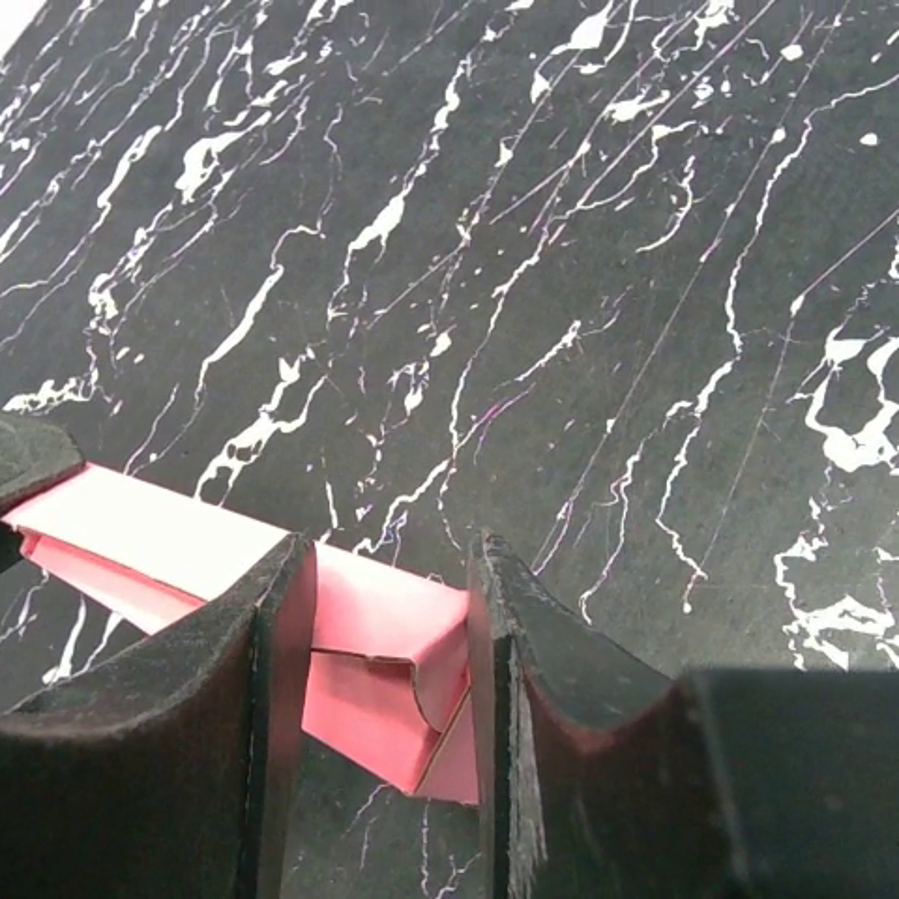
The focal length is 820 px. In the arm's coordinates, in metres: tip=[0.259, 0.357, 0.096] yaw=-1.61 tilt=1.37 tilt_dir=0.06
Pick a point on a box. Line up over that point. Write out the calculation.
Box: at (386, 647)
Spot straight below the gripper: (408, 566)
Gap right in the picture ≈ 0.000 m
Gap up in the picture ≈ -0.017 m
Picture right, in the arm's axes = (cos(yaw), sin(yaw)) = (cos(-1.61), sin(-1.61)) = (-0.039, -0.999)
Picture up, in the arm's axes = (-sin(yaw), cos(yaw)) = (0.999, -0.039)
Move = gap right · picture right + gap up · picture up = 0.000 · (-0.039, -0.999) + (-0.017) · (0.999, -0.039) = (-0.017, 0.001) m
Target = tip + move = (0.259, 0.357) + (-0.017, 0.001) = (0.242, 0.358) m
Length of the move = √((-0.017)² + 0.001²) = 0.017 m
Lined up before moving (within 0.02 m)? 0.017 < 0.02, so yes
